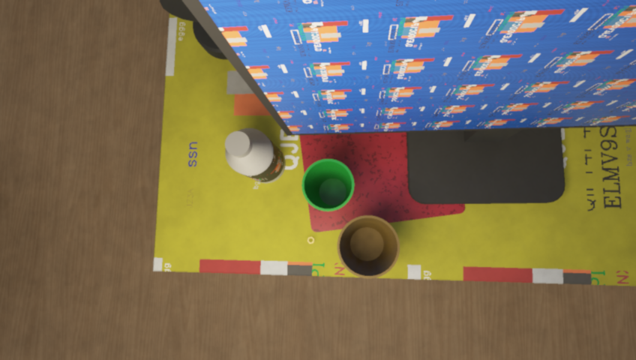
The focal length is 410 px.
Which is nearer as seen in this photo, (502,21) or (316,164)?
(502,21)

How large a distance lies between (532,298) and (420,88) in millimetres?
1166

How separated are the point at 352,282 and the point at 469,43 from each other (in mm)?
1139

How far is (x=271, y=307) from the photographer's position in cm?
133.8

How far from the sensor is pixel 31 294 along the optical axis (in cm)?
142.3

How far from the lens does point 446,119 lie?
1.455 ft

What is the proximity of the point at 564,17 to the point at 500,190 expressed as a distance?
15.88 inches

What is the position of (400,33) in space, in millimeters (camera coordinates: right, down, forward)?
(49, -87, 247)

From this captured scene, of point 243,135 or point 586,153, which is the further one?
point 586,153

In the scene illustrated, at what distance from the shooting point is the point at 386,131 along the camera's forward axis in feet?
1.639

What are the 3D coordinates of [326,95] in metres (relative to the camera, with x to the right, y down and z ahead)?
(0.008, -0.074, 0.361)

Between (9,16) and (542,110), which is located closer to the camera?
(542,110)

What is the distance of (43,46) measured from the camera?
1529mm

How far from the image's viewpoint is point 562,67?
0.984 ft

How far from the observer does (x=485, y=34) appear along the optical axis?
248mm

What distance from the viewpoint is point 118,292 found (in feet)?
4.571

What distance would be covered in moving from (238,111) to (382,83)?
377mm
